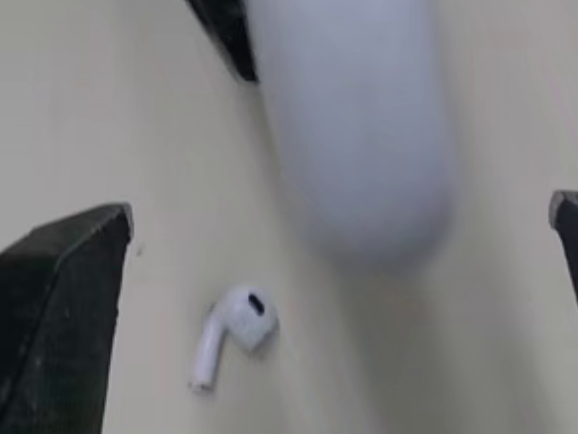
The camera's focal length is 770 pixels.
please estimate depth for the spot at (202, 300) ~194 millimetres
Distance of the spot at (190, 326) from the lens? ~192 millimetres
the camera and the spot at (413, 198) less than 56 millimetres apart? no
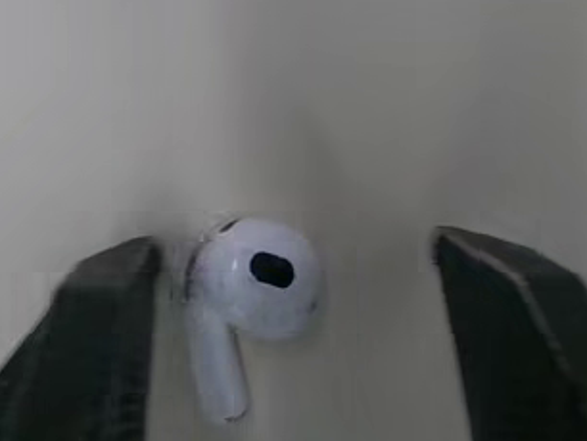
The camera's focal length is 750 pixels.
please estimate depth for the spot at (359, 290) ~105 millimetres
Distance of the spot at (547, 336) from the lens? ~71 millimetres
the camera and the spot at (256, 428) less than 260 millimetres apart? yes
